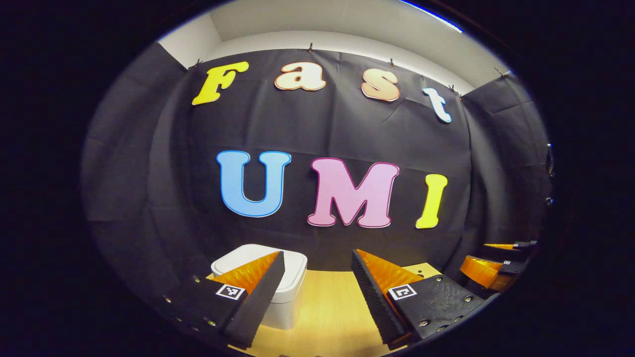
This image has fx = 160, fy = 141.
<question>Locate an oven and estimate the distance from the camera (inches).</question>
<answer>oven not visible</answer>
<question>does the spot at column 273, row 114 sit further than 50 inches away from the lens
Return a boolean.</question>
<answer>false</answer>
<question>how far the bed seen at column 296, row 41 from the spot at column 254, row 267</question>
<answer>not in view</answer>
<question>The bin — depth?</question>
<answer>10.5 inches</answer>
